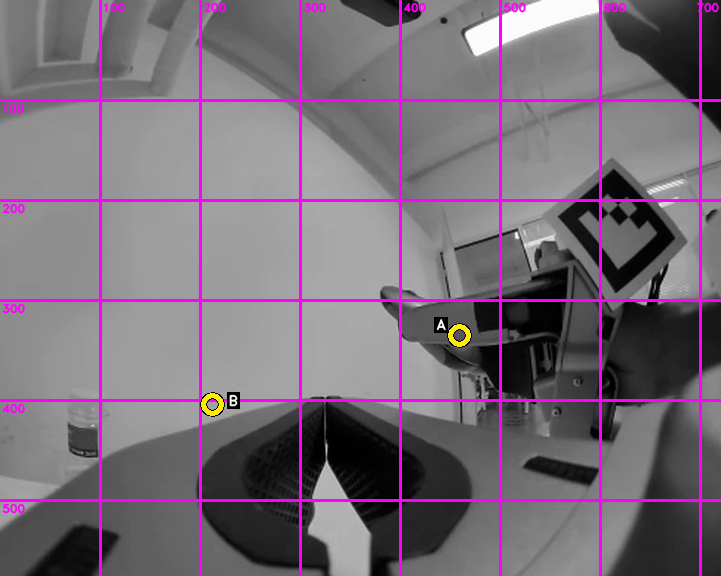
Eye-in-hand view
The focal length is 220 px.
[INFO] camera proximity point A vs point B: point A
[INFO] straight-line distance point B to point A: 0.63 m
